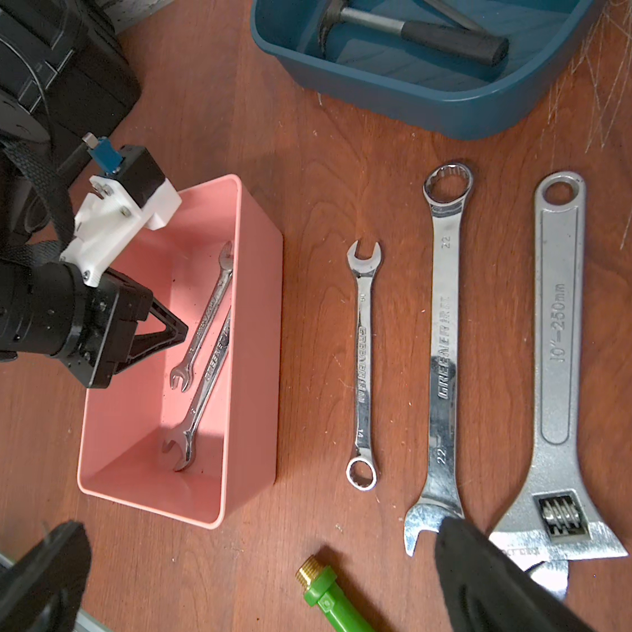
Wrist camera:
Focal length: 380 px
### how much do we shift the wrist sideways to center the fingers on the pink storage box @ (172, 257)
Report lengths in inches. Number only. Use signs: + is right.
-4.2

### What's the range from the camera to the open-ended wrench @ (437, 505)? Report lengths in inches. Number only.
9.7

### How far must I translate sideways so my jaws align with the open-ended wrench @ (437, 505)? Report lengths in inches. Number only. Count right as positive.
4.3

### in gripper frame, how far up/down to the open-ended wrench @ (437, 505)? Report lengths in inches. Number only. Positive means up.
-4.6

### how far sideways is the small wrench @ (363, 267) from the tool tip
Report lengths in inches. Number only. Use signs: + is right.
2.9

